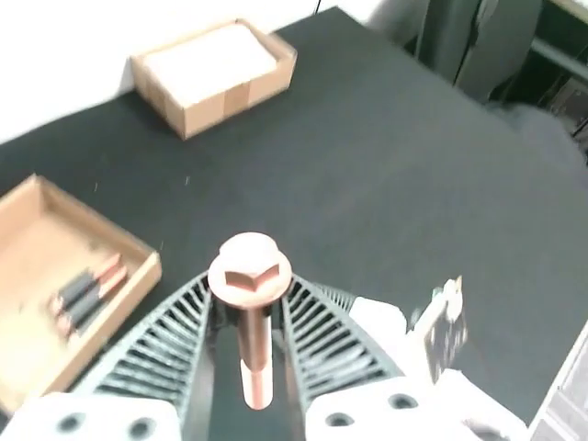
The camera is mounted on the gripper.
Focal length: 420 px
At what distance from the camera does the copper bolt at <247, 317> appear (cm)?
11.3 cm, roughly.
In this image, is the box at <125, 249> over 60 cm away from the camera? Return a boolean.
false
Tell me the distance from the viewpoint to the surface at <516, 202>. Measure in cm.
Estimated at 61.3 cm.
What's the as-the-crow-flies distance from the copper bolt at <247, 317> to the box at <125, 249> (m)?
~0.350 m
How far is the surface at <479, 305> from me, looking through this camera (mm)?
It's about 491 mm away.
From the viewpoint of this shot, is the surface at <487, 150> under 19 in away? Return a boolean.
false
